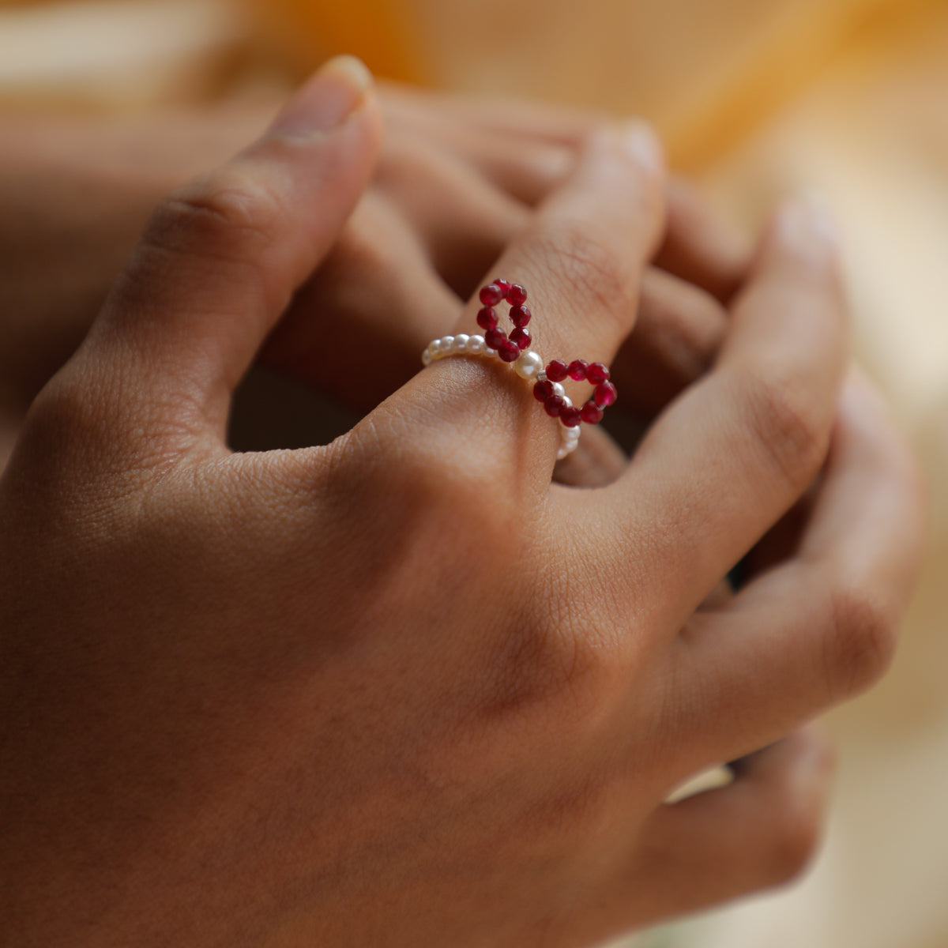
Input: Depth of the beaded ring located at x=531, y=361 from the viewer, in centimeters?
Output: I'd estimate 17.5 cm.
